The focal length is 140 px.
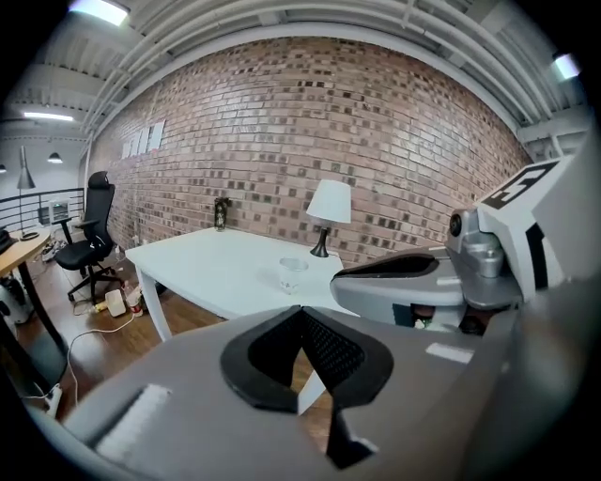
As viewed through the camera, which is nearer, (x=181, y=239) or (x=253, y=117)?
(x=181, y=239)

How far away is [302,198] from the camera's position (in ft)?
2.626

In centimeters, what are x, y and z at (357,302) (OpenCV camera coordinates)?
(4.3, 4.7, 9.5)

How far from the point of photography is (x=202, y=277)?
35.6 centimetres

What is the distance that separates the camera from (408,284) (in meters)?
0.073

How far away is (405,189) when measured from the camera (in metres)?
0.703

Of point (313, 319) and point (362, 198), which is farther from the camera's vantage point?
point (362, 198)

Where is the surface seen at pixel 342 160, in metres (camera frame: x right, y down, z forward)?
(0.241, -0.446, 0.723)

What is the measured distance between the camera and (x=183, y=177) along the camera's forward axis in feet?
2.894

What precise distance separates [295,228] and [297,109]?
749 mm

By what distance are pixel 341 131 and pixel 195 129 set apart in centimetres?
108.2

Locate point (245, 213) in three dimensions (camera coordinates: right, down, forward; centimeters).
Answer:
(-34.6, -16.2, 86.8)

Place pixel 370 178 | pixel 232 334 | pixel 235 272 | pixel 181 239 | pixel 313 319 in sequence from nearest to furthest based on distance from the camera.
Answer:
1. pixel 232 334
2. pixel 313 319
3. pixel 235 272
4. pixel 181 239
5. pixel 370 178

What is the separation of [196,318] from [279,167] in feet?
4.386

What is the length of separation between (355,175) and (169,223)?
1505 mm

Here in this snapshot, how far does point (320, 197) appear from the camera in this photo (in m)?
0.607

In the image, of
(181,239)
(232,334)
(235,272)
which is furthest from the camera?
(181,239)

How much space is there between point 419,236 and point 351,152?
665 millimetres

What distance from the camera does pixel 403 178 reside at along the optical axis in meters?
0.692

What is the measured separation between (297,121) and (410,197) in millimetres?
822

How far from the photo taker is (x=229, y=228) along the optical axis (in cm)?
88.6

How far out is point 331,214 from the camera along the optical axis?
0.587m

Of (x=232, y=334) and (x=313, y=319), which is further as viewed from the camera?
(x=313, y=319)
